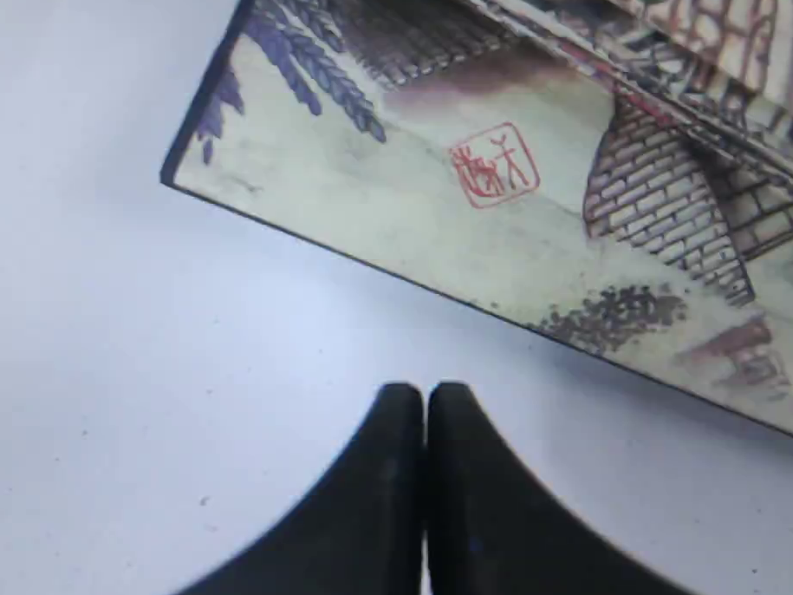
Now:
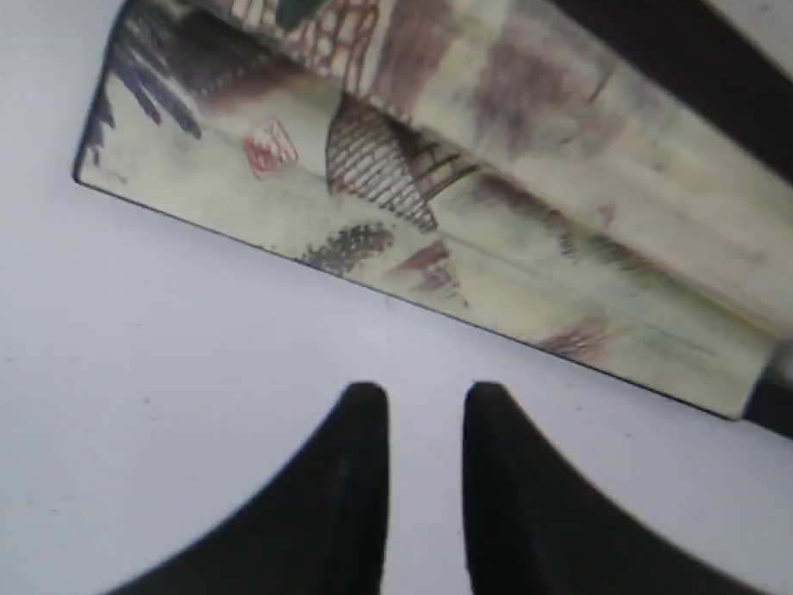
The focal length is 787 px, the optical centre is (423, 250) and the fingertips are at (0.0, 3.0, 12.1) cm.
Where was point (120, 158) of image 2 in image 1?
[249, 157]
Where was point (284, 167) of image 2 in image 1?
[517, 195]
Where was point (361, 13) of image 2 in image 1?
out of view
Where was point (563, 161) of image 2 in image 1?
out of view
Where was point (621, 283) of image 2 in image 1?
out of view
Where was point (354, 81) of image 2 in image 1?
[756, 84]
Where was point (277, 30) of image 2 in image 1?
[633, 0]
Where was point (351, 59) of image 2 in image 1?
[749, 53]
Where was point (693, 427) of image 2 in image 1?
out of view
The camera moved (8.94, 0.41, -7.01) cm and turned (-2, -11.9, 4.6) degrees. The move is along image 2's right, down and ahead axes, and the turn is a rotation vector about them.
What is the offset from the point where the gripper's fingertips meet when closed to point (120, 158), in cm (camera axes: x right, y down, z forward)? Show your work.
In image 1: (249, 157)
Lens distortion: small
With the camera's turn undone = (249, 157) rotated by (2, 11.9, -4.6) degrees = (407, 139)
Disparity in x = 407 - 120 = 287 px
Pixels from centre = 407 - 423 = -16 px
Depth = (focal length · move right - pixels from centre · move ahead) / disparity = (787 · 8.94 - (-16) · (-7.01)) / 287 = (7035.78 - 112.16) / 287 = 6923.62 / 287 = 24.1 cm
Right of the camera = (x - centre x) · depth / focal length = (120 - 423) · 24.1 / 787 = -9.3 cm
Down from the camera = (y - centre y) · depth / focal length = (158 - 250) · 24.1 / 787 = -2.8 cm
From the fingertips = (right, down, depth) - fingertips = (-9.3, -2.8, 24.1) - (0.0, 3.0, 12.1) = (-9.3, -5.8, 12.0) cm
Between the fingers? no
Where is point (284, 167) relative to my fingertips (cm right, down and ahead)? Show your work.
In image 1: (517, 195)
Lens distortion: small
With the camera's turn undone = (517, 195) rotated by (2, 11.9, -4.6) degrees = (684, 149)
Disparity in x = 684 - 284 = 400 px
Pixels from centre = 684 - 423 = 261 px
Depth = (focal length · move right - pixels from centre · move ahead) / disparity = (787 · 8.94 - 261 · (-7.01)) / 400 = (7035.78 - (-1829.61)) / 400 = 8865.39 / 400 = 22.2 cm
Right of the camera = (x - centre x) · depth / focal length = (284 - 423) · 22.2 / 787 = -3.9 cm
Down from the camera = (y - centre y) · depth / focal length = (167 - 250) · 22.2 / 787 = -2.3 cm
From the fingertips = (right, down, depth) - fingertips = (-3.9, -2.3, 22.2) - (0.0, 3.0, 12.1) = (-3.9, -5.3, 10.1) cm
Between the fingers? no
